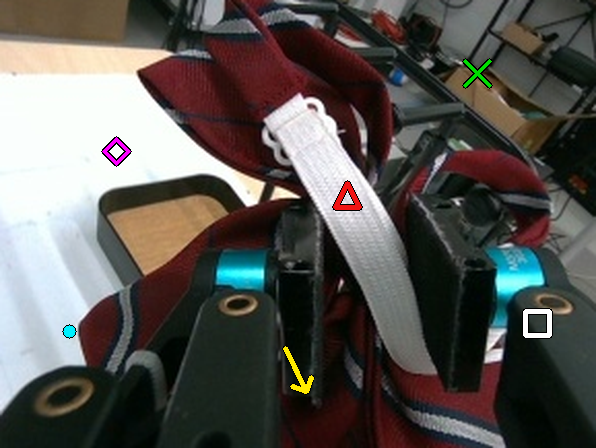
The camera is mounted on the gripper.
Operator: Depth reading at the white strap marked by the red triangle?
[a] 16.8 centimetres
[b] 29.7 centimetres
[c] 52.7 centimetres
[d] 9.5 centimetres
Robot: d
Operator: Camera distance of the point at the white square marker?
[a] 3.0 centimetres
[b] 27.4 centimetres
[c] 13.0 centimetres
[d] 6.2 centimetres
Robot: d
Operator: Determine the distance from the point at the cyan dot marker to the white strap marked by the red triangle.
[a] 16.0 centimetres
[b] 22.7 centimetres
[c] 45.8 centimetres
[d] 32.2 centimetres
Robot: b
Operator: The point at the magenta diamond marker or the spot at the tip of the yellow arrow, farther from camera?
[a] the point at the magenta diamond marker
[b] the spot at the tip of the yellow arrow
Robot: a
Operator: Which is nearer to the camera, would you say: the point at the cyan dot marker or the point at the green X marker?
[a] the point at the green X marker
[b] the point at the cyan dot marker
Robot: b
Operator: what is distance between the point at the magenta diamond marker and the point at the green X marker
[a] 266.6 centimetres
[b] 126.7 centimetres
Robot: a
